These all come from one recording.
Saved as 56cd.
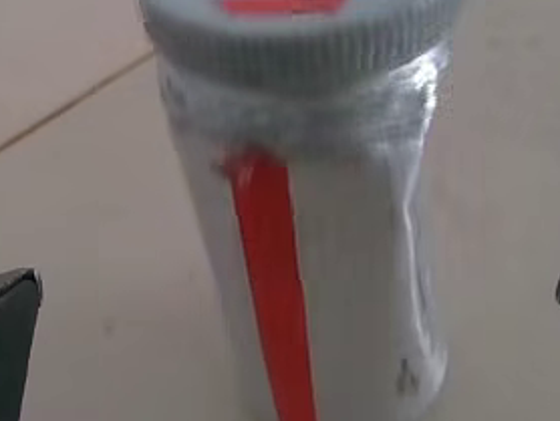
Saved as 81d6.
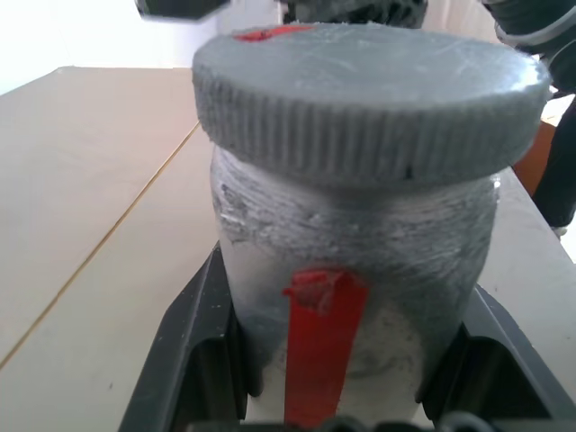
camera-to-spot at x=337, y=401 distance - 6.3 centimetres
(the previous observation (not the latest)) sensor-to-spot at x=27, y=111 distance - 27.9 centimetres
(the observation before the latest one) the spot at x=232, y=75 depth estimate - 10.5 centimetres
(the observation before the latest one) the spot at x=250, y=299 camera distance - 14.0 centimetres
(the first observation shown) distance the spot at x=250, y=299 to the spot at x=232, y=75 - 4.9 centimetres
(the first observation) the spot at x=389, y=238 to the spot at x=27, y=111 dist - 18.8 centimetres
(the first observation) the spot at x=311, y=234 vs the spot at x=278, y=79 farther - the spot at x=311, y=234
